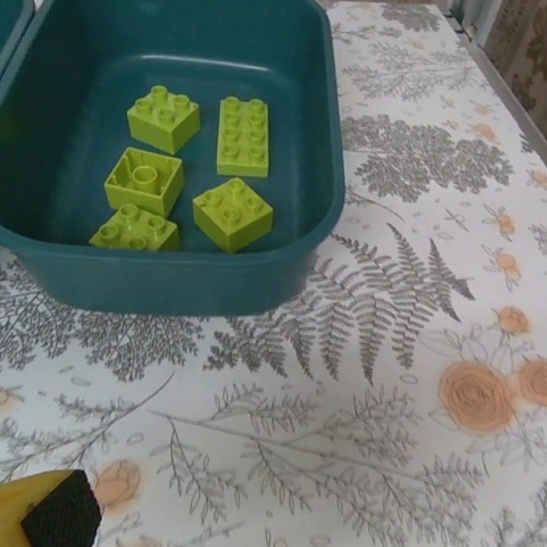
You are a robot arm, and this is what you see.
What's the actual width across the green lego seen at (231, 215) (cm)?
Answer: 3.7
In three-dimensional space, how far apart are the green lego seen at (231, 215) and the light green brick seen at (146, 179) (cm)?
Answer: 5.7
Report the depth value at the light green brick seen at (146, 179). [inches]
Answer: 11.5
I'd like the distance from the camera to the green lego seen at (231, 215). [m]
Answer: 0.279
